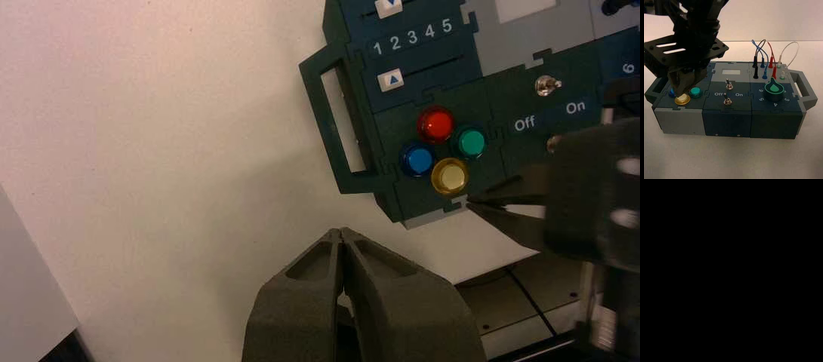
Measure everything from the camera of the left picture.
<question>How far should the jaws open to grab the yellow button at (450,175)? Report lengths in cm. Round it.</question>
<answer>About 3 cm.</answer>
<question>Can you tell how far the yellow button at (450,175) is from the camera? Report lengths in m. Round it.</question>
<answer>About 0.28 m.</answer>
